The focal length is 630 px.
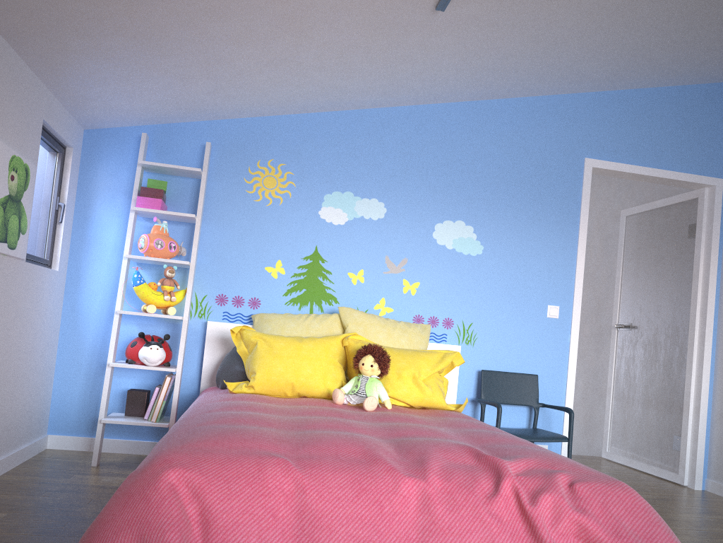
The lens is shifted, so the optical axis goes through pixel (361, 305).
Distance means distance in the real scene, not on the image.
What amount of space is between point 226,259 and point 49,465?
1454 millimetres

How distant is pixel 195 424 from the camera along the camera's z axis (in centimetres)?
219

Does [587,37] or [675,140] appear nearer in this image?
[587,37]

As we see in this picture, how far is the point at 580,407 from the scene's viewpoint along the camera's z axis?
593 cm

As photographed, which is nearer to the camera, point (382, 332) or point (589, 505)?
point (589, 505)

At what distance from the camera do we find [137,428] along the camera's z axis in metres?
3.64

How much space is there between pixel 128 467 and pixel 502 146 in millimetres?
2957

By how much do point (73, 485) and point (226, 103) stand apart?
2141 mm

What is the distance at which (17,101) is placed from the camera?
2.68 meters

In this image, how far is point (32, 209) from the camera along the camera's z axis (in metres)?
3.15

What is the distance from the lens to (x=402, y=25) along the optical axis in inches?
112

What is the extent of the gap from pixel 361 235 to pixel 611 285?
2855 millimetres

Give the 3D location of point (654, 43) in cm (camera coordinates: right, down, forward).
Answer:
(162, -145, 345)

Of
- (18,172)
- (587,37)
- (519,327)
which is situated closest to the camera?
(18,172)

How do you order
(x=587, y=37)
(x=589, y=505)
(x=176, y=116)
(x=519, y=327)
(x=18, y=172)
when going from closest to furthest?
(x=589, y=505) < (x=18, y=172) < (x=587, y=37) < (x=176, y=116) < (x=519, y=327)

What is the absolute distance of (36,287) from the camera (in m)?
3.14

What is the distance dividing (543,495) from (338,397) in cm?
134

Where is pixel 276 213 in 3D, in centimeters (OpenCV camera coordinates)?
(-52, -56, 381)

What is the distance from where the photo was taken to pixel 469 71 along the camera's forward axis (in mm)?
3518

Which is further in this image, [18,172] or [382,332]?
[382,332]

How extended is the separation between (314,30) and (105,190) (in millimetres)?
1650

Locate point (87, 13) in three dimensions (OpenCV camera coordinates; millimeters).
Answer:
(-1044, -1114, 2380)

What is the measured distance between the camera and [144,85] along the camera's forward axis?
10.2ft
